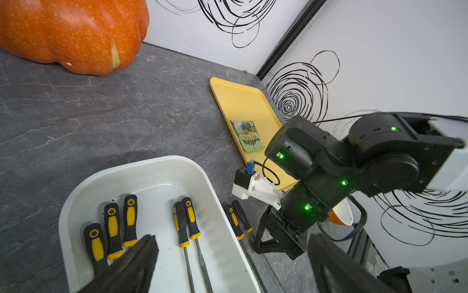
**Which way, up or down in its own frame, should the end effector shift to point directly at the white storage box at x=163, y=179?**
down

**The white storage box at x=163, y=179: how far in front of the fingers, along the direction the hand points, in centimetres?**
15.5 cm

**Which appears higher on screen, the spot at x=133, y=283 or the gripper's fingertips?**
the gripper's fingertips

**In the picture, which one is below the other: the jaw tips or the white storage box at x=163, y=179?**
the jaw tips

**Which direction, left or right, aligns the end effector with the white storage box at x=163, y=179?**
left

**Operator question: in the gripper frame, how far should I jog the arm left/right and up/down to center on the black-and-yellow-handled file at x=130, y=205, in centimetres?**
left by 13.7 cm, down by 7.6 cm

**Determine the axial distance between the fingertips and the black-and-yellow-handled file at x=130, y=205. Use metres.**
0.102 m

